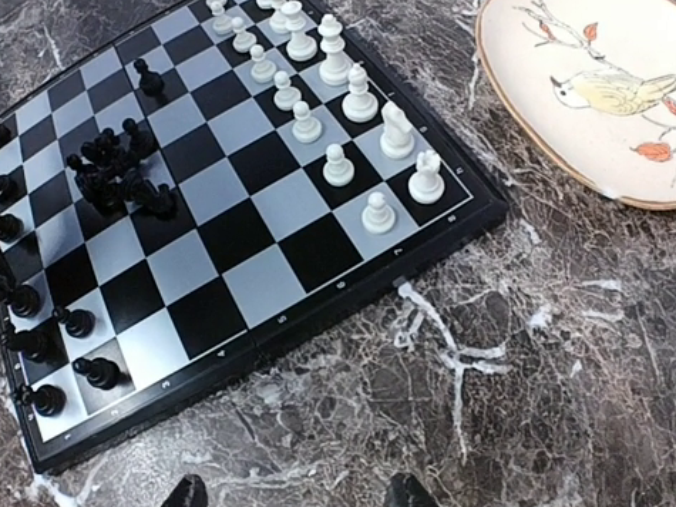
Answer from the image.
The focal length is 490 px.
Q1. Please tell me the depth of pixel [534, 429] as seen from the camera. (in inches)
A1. 8.1 inches

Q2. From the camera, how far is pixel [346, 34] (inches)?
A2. 11.7 inches

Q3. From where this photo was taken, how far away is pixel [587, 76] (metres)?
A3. 0.270 metres

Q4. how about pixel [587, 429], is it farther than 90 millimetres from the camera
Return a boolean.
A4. true

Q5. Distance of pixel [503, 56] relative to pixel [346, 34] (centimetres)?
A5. 10.1 centimetres

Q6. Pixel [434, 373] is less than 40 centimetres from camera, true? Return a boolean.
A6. true

